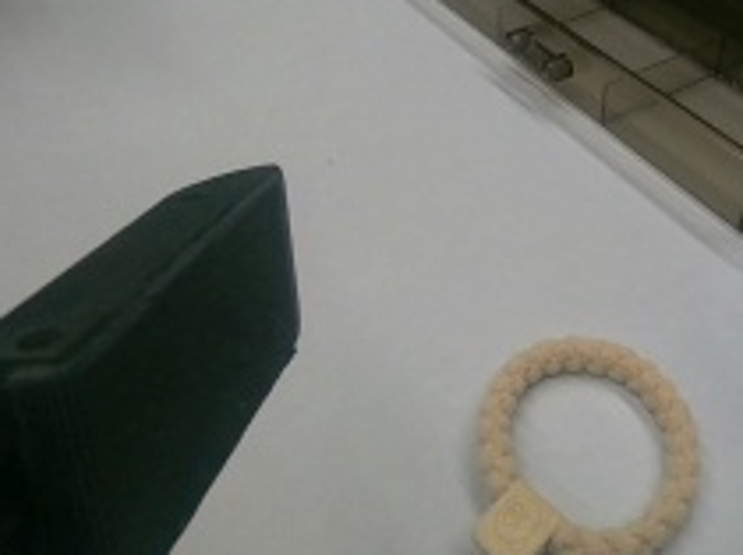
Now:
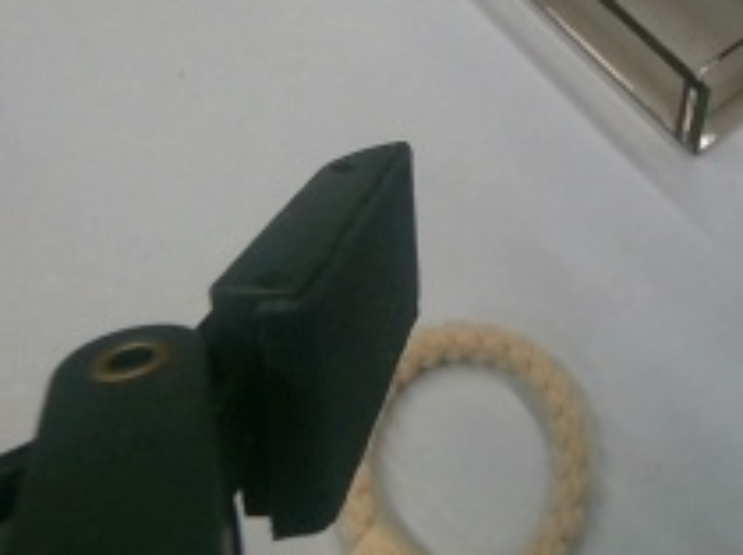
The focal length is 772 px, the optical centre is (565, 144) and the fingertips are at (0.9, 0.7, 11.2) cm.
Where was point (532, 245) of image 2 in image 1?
[628, 295]
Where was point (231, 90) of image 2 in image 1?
[368, 176]
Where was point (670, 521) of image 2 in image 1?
out of view
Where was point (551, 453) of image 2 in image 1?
[662, 438]
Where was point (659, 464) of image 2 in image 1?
out of view
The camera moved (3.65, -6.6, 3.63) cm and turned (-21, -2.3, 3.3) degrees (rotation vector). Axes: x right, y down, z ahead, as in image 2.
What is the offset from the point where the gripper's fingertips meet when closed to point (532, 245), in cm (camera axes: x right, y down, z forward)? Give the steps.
Match in image 1: (628, 295)
Lens distortion: small
Without the rotation = (628, 295) rotated by (21, 2.3, -3.3) degrees = (660, 4)
Shift in y = 4 - 245 = -241 px
Pixels from centre = 4 - 144 = -140 px
Depth = (focal length × move down - pixels from centre × move ahead) / shift = (772 × (-6.6) - (-140) × 3.63) / (-241) = (-5095.2 - (-508.2)) / (-241) = -4587 / (-241) = 19.0 cm
Right of the camera = (x - centre x) × depth / focal length = (532 - 565) × 19.0 / 772 = -0.8 cm
Down from the camera = (y - centre y) × depth / focal length = (245 - 144) × 19.0 / 772 = 2.5 cm
From the fingertips = (right, down, depth) - fingertips = (-0.8, 2.5, 19.0) - (0.9, 0.7, 11.2) = (-1.7, 1.8, 7.8) cm
Would the fingertips close on that exact spot? no
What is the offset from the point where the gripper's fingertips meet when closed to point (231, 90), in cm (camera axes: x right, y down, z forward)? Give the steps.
Match in image 1: (368, 176)
Lens distortion: small
Without the rotation = (368, 176) rotated by (21, 2.3, -3.3) degrees = (386, -104)
Shift in y = -104 - 90 = -194 px
Pixels from centre = -104 - 144 = -248 px
Depth = (focal length × move down - pixels from centre × move ahead) / shift = (772 × (-6.6) - (-248) × 3.63) / (-194) = (-5095.2 - (-900.24)) / (-194) = -4194.96 / (-194) = 21.6 cm
Right of the camera = (x - centre x) × depth / focal length = (231 - 565) × 21.6 / 772 = -9.3 cm
Down from the camera = (y - centre y) × depth / focal length = (90 - 144) × 21.6 / 772 = -1.5 cm
From the fingertips = (right, down, depth) - fingertips = (-9.3, -1.5, 21.6) - (0.9, 0.7, 11.2) = (-10.2, -2.2, 10.4) cm
Would the fingertips close on that exact spot? no
